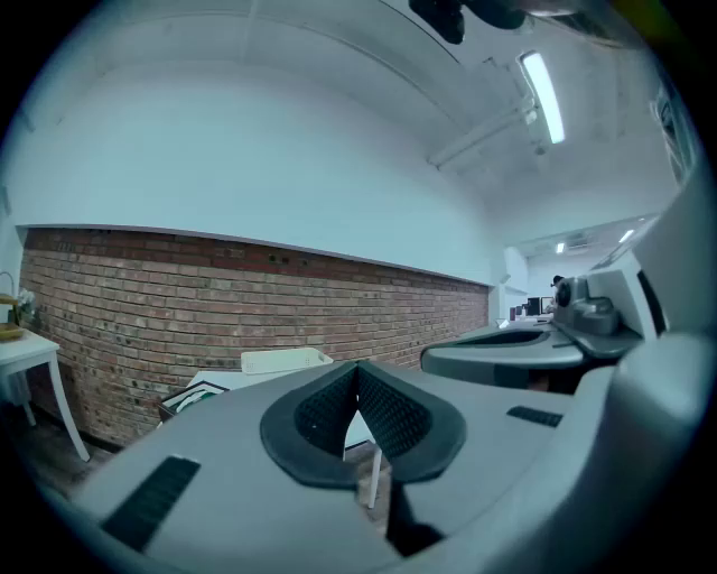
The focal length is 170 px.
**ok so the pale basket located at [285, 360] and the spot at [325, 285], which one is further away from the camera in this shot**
the spot at [325, 285]

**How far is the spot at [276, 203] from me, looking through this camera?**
about 0.771 m

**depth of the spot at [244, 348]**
about 0.766 m

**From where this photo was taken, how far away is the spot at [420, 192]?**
about 1.399 m

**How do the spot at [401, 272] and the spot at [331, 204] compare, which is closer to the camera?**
the spot at [331, 204]

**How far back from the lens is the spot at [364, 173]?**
about 1.077 m

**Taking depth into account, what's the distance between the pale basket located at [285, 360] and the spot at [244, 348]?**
about 0.241 m

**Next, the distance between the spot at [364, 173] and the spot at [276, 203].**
about 0.678 m

